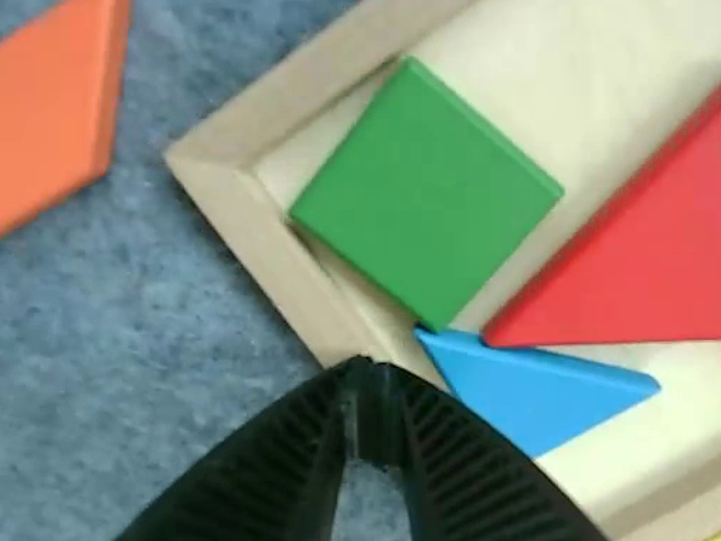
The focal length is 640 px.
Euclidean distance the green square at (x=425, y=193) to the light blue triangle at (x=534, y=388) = 1.7in
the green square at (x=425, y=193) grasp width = 1.4in
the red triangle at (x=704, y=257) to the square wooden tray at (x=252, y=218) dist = 3.2in
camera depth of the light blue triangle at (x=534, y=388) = 4.8in
